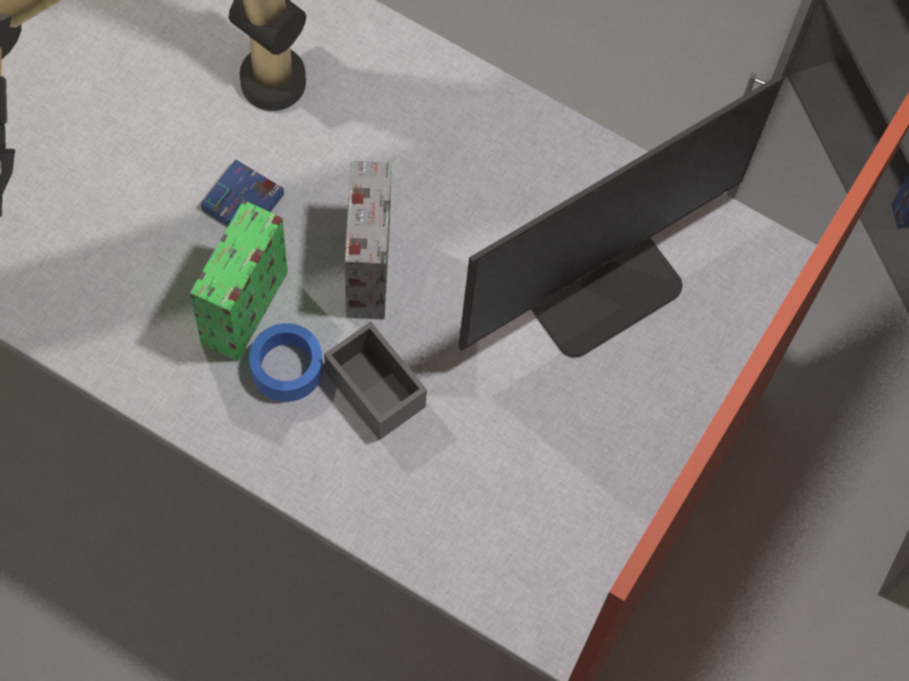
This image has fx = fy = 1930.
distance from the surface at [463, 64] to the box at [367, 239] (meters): 0.5
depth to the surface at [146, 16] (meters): 3.1
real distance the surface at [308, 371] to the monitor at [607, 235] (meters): 0.5
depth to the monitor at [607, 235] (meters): 2.7
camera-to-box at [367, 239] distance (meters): 2.7
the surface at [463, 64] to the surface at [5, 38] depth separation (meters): 0.6
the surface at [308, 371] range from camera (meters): 2.8
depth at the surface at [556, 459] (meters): 2.8
